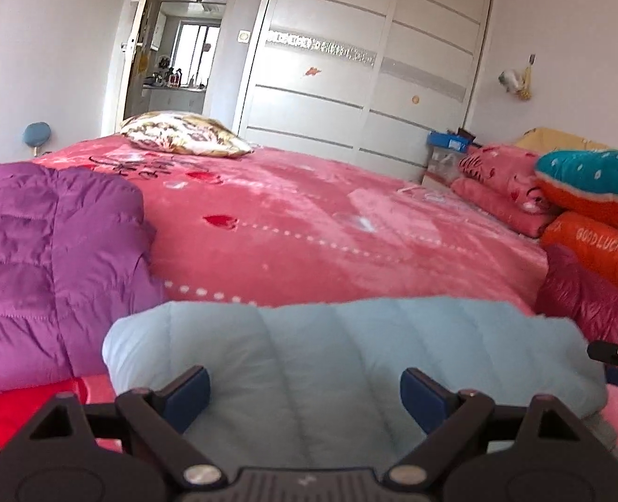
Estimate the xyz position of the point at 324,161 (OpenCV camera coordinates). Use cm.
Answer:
(5.8, -33.4, 127.1)

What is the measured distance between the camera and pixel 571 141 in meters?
1.244

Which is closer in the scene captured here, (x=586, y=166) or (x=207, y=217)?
(x=207, y=217)

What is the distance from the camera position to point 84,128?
207.7 centimetres

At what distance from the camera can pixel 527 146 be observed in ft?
4.850

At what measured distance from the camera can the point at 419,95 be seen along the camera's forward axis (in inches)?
84.57

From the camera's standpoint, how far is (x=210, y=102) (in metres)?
2.371

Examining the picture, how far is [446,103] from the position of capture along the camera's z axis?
2.183 m

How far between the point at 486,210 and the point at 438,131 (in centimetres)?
126.5

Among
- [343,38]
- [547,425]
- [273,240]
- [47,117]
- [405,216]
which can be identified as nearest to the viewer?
[547,425]

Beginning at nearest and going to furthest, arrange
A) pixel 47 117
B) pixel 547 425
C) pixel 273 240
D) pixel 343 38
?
pixel 547 425 → pixel 273 240 → pixel 47 117 → pixel 343 38

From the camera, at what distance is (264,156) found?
108.3 centimetres

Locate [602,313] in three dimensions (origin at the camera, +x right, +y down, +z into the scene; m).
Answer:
(0.444, 0.078, 0.383)

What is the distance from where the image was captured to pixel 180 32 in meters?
2.650

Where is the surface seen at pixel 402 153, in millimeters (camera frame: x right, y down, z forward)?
(638, -684, 2307)

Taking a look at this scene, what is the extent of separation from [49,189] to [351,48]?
2.191 m

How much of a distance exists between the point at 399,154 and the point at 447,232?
173.0cm

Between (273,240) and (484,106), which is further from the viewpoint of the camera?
(484,106)

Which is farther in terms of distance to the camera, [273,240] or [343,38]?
[343,38]

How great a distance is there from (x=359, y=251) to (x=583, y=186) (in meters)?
0.738

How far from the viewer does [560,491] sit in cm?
4.0

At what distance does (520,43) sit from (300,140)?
1652 mm

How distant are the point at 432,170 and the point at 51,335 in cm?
230.2
